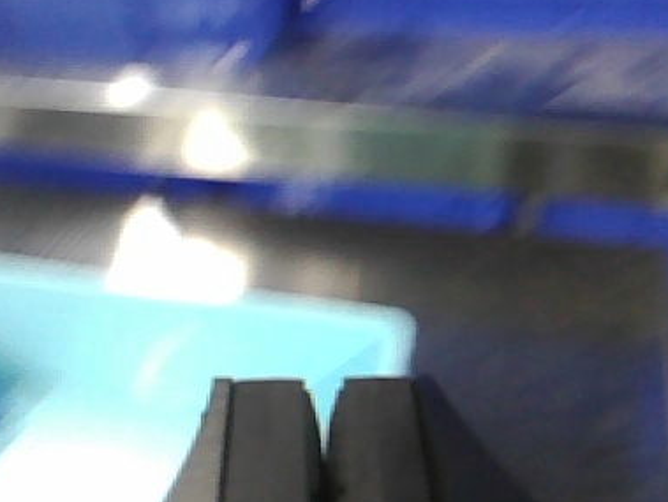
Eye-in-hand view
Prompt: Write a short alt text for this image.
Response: Blurry gripper view of a light blue bin

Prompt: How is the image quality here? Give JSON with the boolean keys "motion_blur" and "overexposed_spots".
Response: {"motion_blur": true, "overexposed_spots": true}

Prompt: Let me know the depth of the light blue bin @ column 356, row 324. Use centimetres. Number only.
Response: 45.0

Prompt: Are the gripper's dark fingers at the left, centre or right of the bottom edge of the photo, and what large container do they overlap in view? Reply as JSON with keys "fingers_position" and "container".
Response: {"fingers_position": "centre", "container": "light blue bin"}

